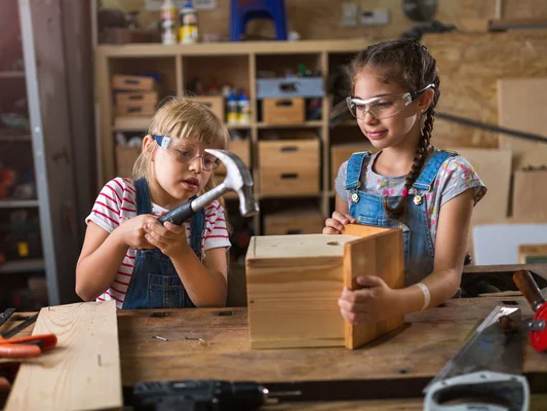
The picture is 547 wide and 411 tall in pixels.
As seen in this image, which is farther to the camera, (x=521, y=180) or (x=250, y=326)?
(x=521, y=180)

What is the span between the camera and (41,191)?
12.0ft

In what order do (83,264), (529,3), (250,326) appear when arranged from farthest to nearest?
(529,3), (83,264), (250,326)

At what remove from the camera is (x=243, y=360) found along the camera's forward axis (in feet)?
3.90

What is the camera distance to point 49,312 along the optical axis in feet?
4.63

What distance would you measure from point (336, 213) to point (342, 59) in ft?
11.0

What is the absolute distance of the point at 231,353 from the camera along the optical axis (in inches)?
48.0

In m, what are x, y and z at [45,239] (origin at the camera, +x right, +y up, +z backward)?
(-1.47, -0.22, -3.72)

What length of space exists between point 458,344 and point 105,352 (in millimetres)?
742

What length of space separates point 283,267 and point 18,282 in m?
3.75

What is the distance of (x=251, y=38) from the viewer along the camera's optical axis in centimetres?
446

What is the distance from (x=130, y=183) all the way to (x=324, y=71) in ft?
9.27

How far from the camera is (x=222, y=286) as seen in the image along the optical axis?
1676 millimetres

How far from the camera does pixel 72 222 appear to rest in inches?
162

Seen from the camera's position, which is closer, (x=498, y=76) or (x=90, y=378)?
(x=90, y=378)

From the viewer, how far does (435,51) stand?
13.6ft

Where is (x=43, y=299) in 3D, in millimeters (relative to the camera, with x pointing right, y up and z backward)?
(-1641, -670, -4118)

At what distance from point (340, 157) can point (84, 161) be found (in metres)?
1.96

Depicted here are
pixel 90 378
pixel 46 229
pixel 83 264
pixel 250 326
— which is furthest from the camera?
pixel 46 229

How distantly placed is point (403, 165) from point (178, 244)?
76cm

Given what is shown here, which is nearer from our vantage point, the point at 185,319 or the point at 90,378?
the point at 90,378

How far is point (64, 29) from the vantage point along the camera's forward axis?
4058 millimetres

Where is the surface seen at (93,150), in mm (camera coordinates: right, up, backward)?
(-1433, 438, -4600)
